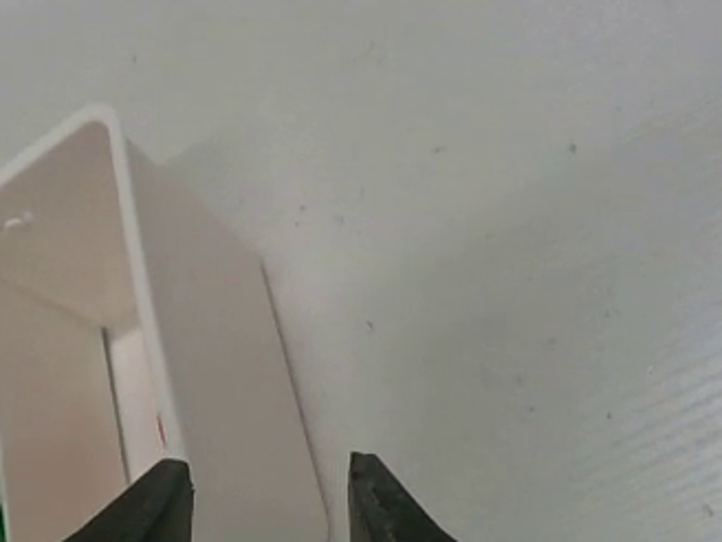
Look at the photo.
the point at (x=5, y=364) depth - 29cm
the tray seen at (x=219, y=382) depth value - 24cm
distance from the point at (x=5, y=364) to the tray seen at (x=219, y=382) - 10cm
further back: the point at (x=159, y=342) or the point at (x=593, y=14) - The point at (x=593, y=14)
measured depth of the point at (x=183, y=250) - 26cm
distance from camera to the point at (x=161, y=197) - 26cm
the point at (x=709, y=51) depth from viewpoint - 28cm
